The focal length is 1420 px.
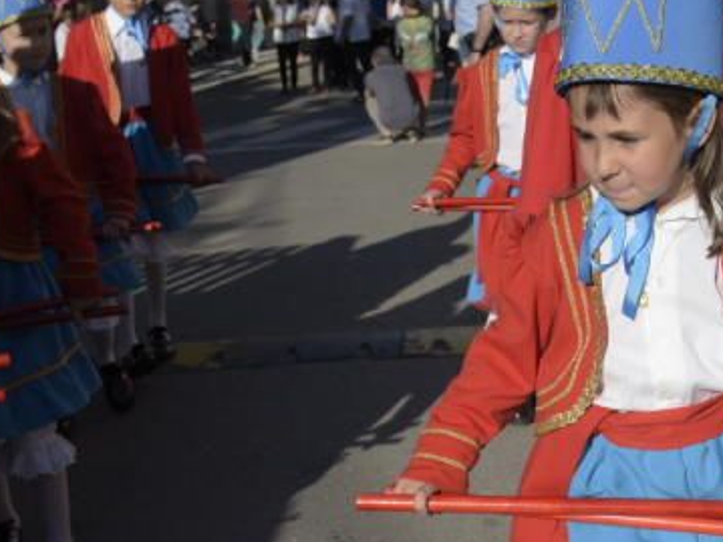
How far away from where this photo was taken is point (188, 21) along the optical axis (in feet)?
81.5

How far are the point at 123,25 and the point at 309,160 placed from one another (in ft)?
24.3

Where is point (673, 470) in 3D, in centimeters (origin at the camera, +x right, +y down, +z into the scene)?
(56, 36, 250)

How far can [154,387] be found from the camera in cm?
644

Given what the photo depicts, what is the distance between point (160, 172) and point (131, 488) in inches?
75.2

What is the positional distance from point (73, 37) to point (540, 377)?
14.1ft

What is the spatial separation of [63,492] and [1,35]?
72.3 inches

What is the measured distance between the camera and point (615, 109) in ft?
7.96

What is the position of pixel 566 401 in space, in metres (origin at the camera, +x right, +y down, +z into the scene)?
(0.37, 0.24, 2.54)

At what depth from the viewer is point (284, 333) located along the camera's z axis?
718 cm

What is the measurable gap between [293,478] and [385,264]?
366 cm

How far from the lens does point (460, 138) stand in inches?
219

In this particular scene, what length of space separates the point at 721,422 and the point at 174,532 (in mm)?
2627

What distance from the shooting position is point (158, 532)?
187 inches

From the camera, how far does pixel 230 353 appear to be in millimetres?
6877

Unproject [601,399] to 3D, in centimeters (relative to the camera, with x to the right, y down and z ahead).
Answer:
(44, 23, 255)

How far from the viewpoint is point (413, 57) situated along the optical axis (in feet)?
51.0

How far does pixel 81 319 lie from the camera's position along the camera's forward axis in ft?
13.7
